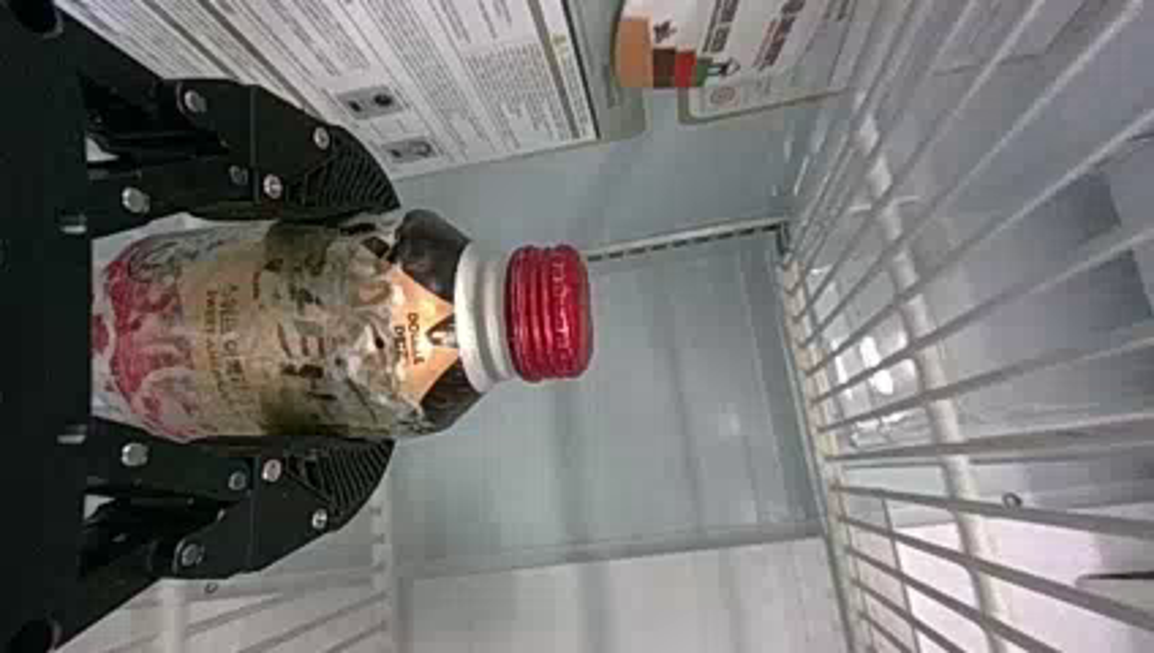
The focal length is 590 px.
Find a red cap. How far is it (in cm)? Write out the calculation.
Location: (545, 284)
Endpoints: (507, 315), (588, 310)
Size in the image = √((588 − 507)² + (315 − 310)²) = 81 px
Physical size ≈ 1.9 cm
Depth = focal length × physical size / size in the image = 590 × 1.9 / 81 = 13.8 cm
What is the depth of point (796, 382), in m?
0.374
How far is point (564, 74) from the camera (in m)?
0.218
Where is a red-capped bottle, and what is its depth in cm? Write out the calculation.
Location: (281, 330)
Endpoints: (341, 228), (343, 434)
Size in the image = √((343 − 341)² + (434 − 228)²) = 206 px
Physical size ≈ 5.2 cm
Depth = focal length × physical size / size in the image = 590 × 5.2 / 206 = 14.9 cm
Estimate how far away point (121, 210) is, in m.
0.097
